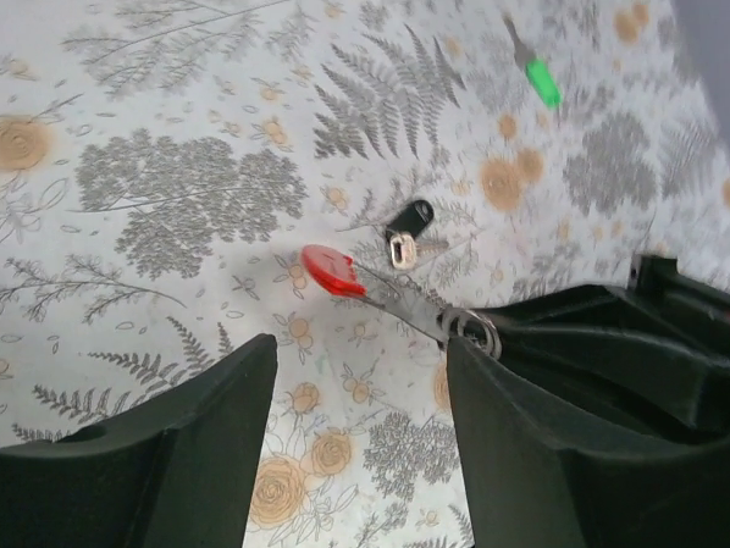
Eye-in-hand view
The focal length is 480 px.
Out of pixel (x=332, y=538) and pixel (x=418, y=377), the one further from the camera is pixel (x=418, y=377).
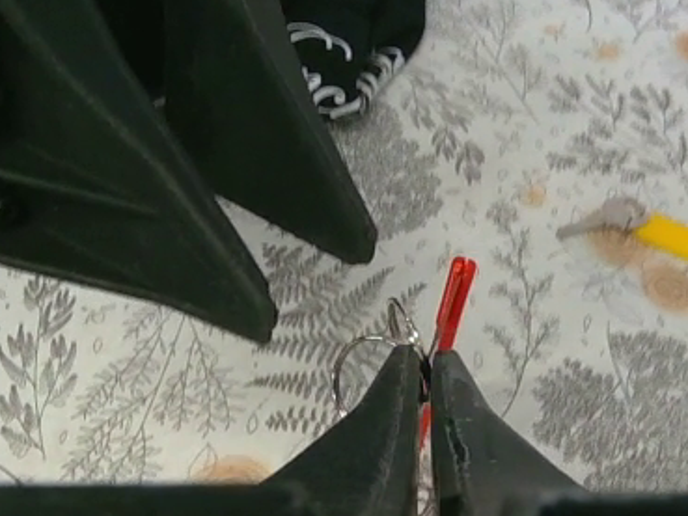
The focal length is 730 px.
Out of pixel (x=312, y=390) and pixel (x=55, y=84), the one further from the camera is pixel (x=312, y=390).
